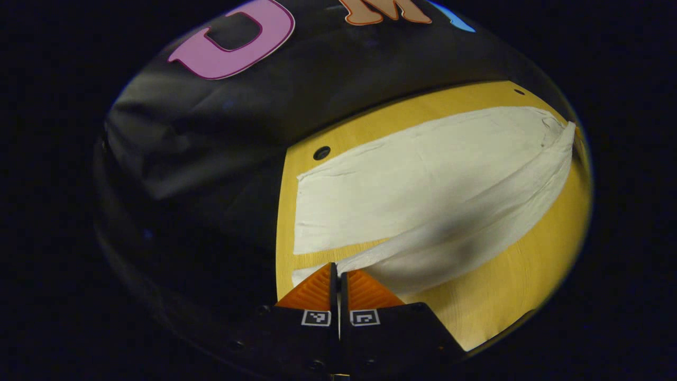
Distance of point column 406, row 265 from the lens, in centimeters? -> roughly 13.2 cm
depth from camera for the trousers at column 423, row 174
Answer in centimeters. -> roughly 17.7 cm
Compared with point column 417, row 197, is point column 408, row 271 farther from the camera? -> no
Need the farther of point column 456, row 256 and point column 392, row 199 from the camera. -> point column 392, row 199
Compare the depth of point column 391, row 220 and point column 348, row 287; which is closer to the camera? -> point column 348, row 287
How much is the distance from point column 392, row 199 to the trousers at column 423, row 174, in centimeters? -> roughly 4.9 cm
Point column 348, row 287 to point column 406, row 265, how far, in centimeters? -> roughly 6.8 cm
